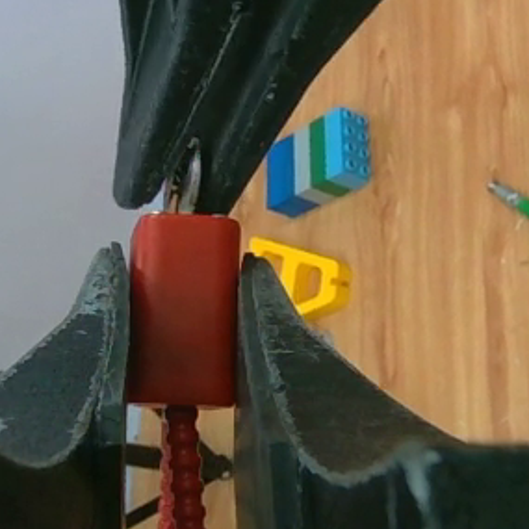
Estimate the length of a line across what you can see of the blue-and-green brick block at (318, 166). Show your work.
Actual span: about 6.8 cm
Edges: (301, 129), (333, 199)
Apparent span = sqrt((333 - 301)^2 + (199 - 129)^2) = 77 px
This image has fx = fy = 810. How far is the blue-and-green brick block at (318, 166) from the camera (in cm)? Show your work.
Distance = focal length * actual span / apparent span = 810 * 6.8 / 77 = 71.5 cm
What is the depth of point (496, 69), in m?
0.594
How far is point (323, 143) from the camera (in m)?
0.683
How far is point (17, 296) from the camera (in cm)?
83.7
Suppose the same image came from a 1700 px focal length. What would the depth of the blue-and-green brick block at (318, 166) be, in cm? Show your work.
Distance = focal length * actual span / apparent span = 1700 * 6.8 / 77 = 150.1 cm
